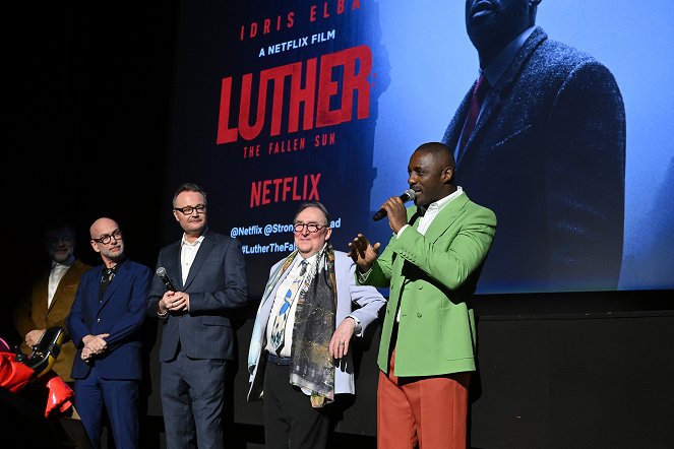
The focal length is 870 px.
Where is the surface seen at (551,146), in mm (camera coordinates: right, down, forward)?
(945, -343, 3824)

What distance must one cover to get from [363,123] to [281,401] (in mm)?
1681

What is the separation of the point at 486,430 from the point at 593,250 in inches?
37.5

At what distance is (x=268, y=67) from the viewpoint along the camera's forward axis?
16.8 feet

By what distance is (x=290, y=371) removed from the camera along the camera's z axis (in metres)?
3.42

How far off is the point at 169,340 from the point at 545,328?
5.74 ft

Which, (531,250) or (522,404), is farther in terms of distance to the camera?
(531,250)

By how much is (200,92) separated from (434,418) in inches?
127

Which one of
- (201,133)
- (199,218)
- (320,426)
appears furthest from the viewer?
(201,133)

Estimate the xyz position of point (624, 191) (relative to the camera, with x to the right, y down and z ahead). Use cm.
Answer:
(119, -14, 360)

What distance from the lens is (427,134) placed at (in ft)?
14.0

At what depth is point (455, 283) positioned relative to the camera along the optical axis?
2.79 meters

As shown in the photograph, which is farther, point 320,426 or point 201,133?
point 201,133

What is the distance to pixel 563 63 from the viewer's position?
3.88 meters

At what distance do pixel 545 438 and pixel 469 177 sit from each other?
1434mm

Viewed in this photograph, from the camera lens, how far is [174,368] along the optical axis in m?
3.96

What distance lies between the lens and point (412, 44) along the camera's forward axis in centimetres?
440

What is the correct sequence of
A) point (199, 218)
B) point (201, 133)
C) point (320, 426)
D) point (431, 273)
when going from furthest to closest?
1. point (201, 133)
2. point (199, 218)
3. point (320, 426)
4. point (431, 273)

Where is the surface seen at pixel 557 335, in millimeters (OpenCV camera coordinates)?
(788, 398, 3100)

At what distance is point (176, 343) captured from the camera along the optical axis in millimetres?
3939

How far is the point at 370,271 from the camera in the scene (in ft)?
10.3

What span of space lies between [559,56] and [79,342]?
8.85 ft

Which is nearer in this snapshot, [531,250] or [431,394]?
[431,394]
